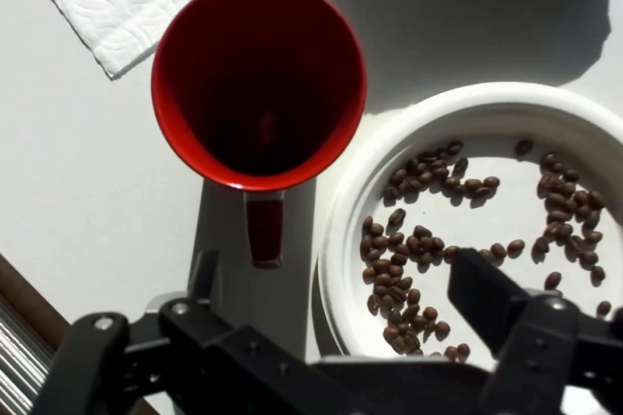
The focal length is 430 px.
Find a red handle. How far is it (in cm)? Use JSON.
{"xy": [265, 203], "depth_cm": 18.9}
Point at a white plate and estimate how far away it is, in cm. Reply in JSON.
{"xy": [490, 114], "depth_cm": 27.3}
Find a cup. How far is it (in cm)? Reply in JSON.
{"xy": [260, 83], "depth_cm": 24.3}
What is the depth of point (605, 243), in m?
0.284
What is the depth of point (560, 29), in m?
0.280
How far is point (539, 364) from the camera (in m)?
0.085
